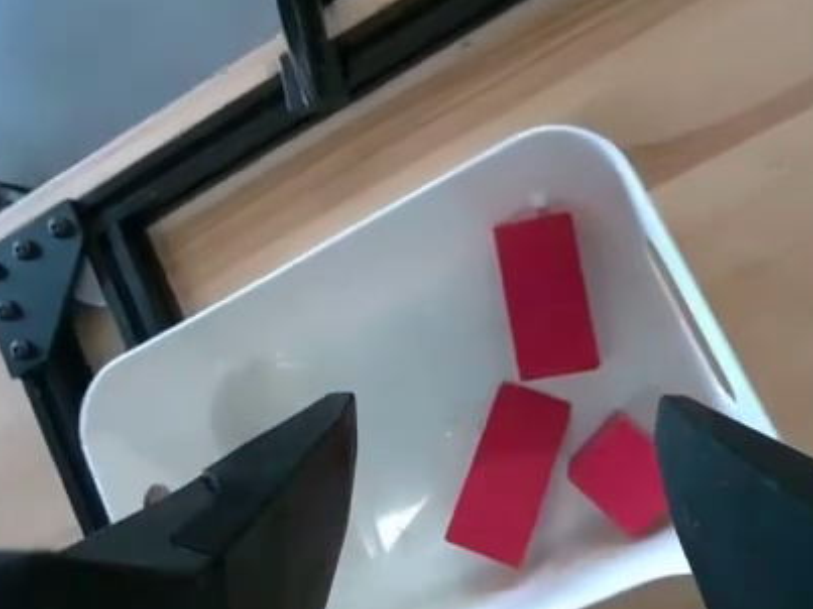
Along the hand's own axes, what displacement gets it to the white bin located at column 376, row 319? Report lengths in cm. Left 4.6 cm, down 4.2 cm, forward 16.5 cm.
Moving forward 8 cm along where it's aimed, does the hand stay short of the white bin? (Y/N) Y.
